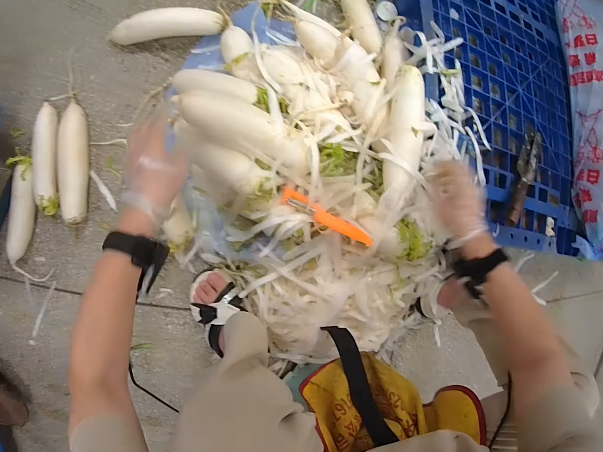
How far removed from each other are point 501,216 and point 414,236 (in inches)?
8.41

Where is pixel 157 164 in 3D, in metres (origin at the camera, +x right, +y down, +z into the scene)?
(-0.167, -0.073, 0.340)

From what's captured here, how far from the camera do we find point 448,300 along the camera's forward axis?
0.60 meters

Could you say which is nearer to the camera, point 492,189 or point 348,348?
point 348,348

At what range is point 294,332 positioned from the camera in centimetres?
52.8

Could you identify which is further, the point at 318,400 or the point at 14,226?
the point at 14,226

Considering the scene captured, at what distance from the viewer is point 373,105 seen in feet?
1.65

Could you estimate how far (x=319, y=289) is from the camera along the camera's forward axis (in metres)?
0.54

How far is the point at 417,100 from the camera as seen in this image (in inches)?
18.70

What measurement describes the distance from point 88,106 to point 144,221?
43.0 cm

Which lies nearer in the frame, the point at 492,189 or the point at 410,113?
the point at 410,113

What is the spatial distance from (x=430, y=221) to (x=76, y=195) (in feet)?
2.14

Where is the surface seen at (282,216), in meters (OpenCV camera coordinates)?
(-0.031, -0.015, 0.507)

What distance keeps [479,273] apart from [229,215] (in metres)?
0.41

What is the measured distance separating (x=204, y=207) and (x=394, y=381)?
44.6 cm

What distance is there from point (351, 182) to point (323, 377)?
1.015 ft

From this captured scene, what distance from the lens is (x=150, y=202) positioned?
33.0 centimetres

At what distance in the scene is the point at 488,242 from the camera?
374mm

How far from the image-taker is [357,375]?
1.407 feet

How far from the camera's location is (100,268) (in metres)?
0.27

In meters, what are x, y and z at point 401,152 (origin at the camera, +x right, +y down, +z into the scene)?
(0.159, -0.113, 0.474)
